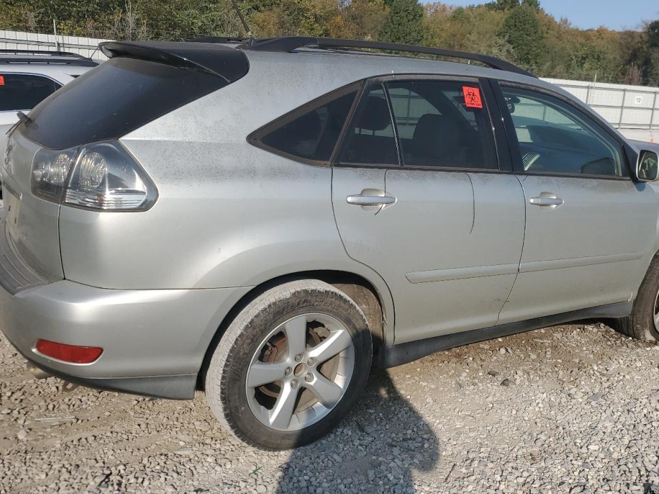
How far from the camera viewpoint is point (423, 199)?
319cm

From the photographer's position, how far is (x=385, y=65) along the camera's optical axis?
3.30m

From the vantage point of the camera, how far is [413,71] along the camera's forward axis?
3403 millimetres

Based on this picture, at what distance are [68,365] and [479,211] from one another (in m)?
2.02

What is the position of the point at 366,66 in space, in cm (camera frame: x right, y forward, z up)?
(18, 322, 88)

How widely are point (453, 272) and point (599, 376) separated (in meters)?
1.43

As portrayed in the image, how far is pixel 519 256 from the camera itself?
11.8 ft

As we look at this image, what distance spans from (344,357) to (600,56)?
63.6 meters

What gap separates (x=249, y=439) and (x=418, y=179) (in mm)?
1439

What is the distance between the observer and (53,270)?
2.69 meters

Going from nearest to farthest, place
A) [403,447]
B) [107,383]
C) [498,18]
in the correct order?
[107,383] → [403,447] → [498,18]

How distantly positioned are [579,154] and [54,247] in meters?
2.99

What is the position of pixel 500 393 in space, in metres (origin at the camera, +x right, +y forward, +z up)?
(0.98, 3.80, -0.84)

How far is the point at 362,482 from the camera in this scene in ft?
9.66

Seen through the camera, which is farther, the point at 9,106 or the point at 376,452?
the point at 9,106

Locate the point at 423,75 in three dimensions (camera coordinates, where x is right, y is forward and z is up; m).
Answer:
(0.49, 3.43, 0.89)

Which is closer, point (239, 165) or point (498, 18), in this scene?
point (239, 165)

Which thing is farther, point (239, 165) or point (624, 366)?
point (624, 366)

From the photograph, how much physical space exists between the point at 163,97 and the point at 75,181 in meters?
0.50

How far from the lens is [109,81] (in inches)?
121

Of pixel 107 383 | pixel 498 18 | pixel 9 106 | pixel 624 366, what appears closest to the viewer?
pixel 107 383

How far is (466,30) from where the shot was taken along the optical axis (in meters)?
60.5

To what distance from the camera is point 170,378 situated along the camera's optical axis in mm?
2787
